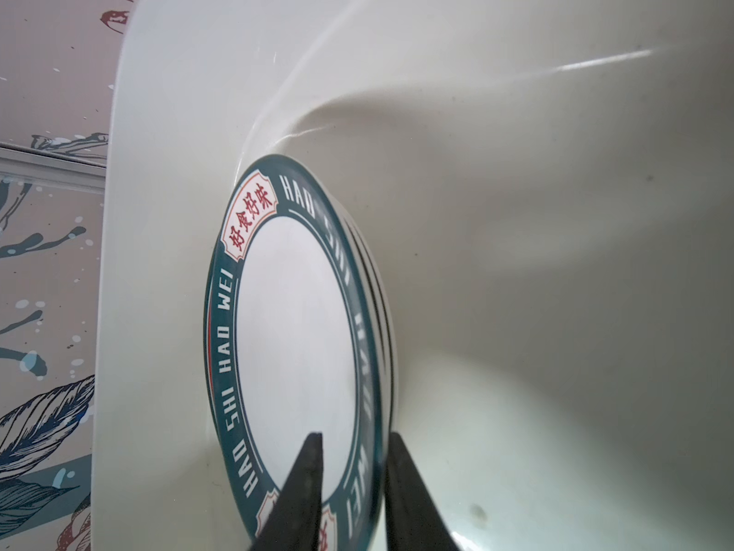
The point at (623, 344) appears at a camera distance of 85 millimeters.
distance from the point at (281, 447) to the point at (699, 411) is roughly 163 millimeters
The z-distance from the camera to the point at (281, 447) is 166 millimeters.
